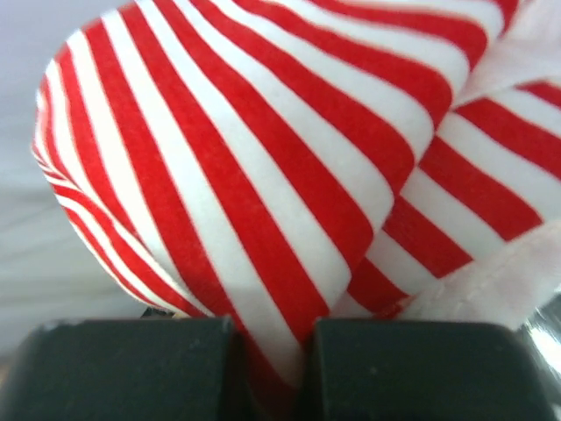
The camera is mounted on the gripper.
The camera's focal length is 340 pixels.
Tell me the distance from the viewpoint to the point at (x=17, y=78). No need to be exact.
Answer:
0.25 m
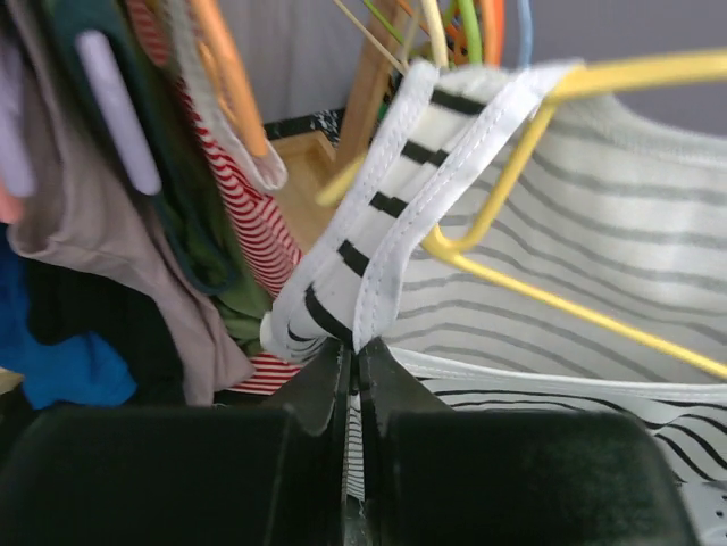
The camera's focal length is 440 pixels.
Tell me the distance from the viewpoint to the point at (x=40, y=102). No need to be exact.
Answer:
0.24 m
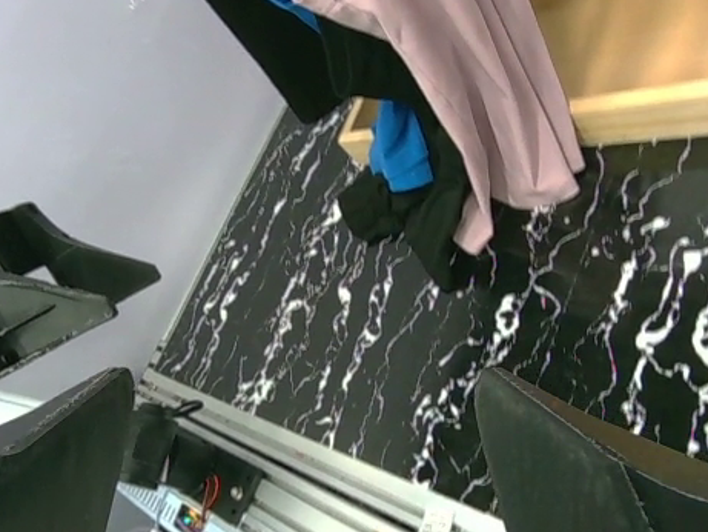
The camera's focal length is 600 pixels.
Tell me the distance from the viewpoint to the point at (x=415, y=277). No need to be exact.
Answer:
0.68 m
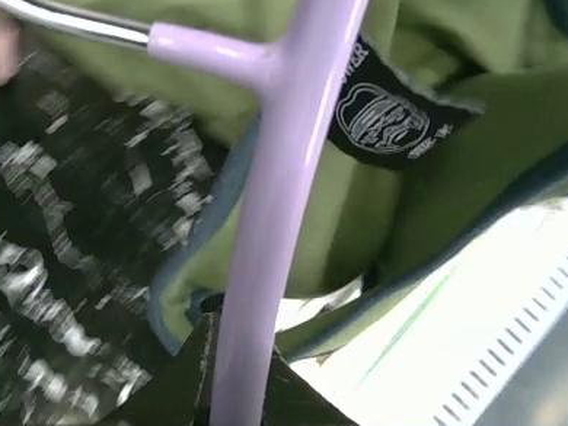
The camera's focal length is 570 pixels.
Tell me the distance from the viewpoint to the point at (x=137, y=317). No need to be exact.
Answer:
0.38 m
